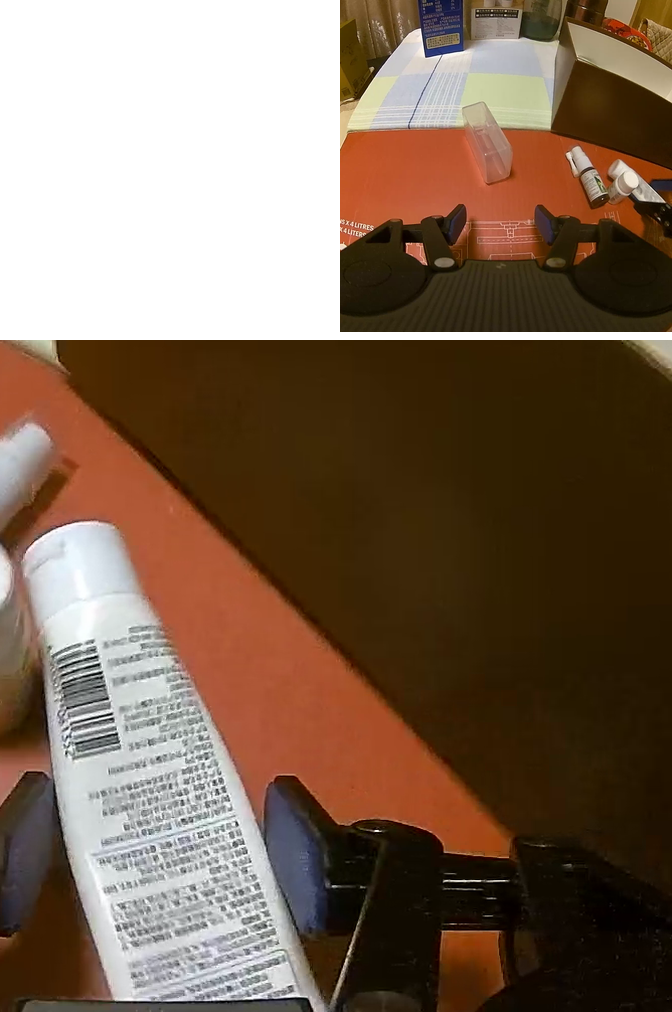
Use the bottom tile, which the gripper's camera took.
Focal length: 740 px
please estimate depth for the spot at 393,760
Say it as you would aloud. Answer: Nineteen centimetres
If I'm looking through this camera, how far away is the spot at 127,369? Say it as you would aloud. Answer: Twenty centimetres
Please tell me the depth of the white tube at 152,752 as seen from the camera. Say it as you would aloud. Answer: Thirteen centimetres
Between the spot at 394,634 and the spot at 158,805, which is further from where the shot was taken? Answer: The spot at 394,634
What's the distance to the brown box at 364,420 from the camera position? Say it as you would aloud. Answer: Fourteen centimetres
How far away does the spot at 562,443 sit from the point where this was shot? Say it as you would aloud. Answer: Eleven centimetres
